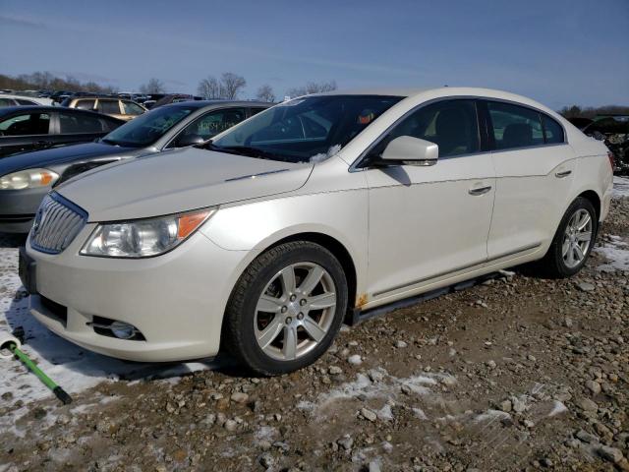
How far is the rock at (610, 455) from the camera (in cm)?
225.6
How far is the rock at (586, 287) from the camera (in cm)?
440.2
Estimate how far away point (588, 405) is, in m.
2.646
